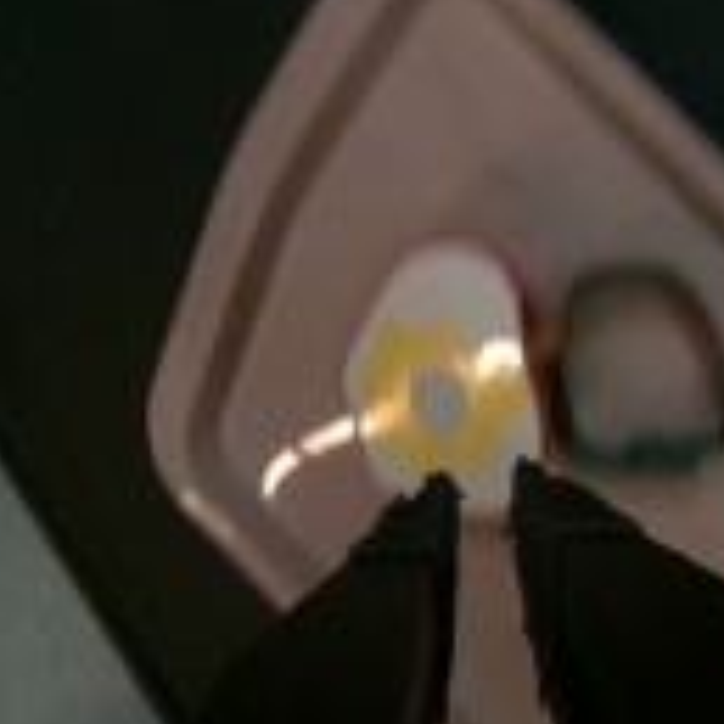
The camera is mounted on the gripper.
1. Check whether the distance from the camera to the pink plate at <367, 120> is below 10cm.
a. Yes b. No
b. No
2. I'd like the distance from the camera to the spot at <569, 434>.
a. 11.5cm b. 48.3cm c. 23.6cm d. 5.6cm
c. 23.6cm
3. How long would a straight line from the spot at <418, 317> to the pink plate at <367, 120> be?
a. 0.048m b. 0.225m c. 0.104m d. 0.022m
a. 0.048m
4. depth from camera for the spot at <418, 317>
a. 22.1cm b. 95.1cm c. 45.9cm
a. 22.1cm
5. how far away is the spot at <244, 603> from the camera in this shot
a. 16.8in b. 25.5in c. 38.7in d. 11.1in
d. 11.1in
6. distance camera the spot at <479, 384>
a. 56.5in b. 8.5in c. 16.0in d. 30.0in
b. 8.5in
